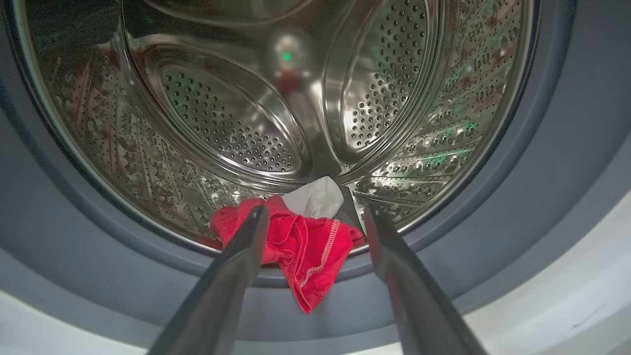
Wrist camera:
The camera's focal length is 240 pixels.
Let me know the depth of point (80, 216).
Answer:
18.1 centimetres
